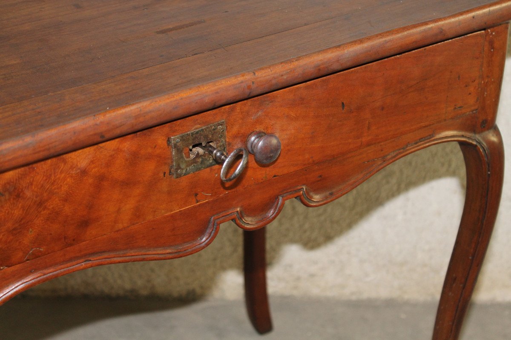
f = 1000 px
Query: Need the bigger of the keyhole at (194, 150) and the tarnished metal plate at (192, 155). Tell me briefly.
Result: my pick is the tarnished metal plate
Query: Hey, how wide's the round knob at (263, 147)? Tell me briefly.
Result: My estimate is 3.3 centimetres.
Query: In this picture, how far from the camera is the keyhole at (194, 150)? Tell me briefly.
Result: Somewhere near 104.5 centimetres.
